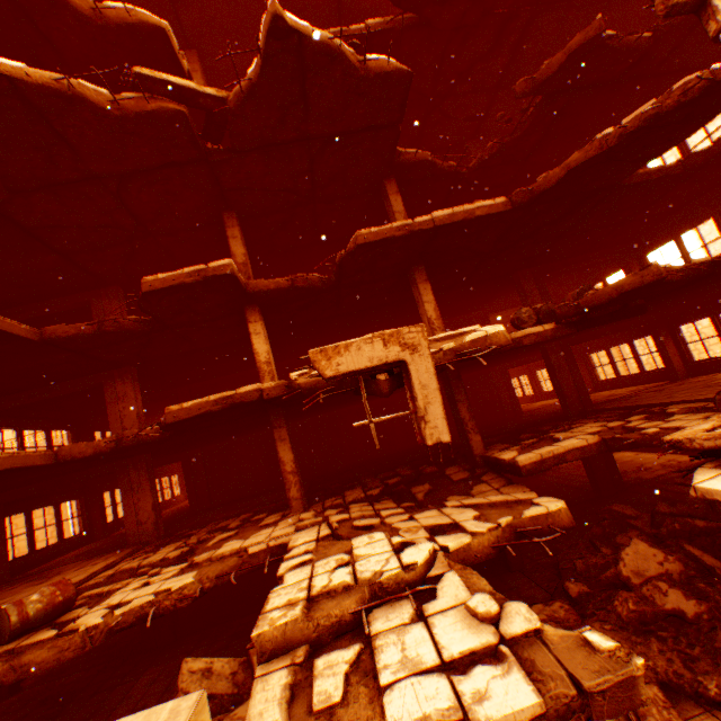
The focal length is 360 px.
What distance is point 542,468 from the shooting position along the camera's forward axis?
780 cm

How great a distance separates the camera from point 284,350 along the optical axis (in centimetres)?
1595

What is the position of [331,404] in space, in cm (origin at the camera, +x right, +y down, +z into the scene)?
(-109, 169, 1373)

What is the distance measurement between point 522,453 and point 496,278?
7.87 meters

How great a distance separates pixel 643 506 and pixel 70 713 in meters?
16.0

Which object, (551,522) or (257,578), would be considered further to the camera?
(257,578)

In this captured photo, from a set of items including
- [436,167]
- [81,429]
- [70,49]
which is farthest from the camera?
[81,429]

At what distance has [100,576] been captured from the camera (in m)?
8.37

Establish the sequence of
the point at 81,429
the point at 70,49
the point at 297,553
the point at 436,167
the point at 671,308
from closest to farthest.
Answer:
the point at 297,553 → the point at 70,49 → the point at 436,167 → the point at 671,308 → the point at 81,429

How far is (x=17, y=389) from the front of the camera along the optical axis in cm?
1149

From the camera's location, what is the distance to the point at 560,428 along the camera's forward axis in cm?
1037

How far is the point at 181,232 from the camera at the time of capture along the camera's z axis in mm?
11094

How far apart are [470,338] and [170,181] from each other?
27.5ft

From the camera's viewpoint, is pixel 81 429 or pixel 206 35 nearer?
pixel 206 35

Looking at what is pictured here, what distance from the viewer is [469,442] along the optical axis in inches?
387

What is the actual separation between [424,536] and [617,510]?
6.27 metres

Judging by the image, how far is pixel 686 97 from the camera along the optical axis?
19.8ft

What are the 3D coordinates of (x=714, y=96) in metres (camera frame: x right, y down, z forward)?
(6.00, -4.48, 6.11)

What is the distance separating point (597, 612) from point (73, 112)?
13.4 metres

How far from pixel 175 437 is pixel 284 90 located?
9070 millimetres

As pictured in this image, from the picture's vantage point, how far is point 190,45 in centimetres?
1161

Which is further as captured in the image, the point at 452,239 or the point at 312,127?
the point at 452,239

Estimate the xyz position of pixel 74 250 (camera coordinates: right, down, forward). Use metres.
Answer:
(-8.31, -3.19, 10.48)
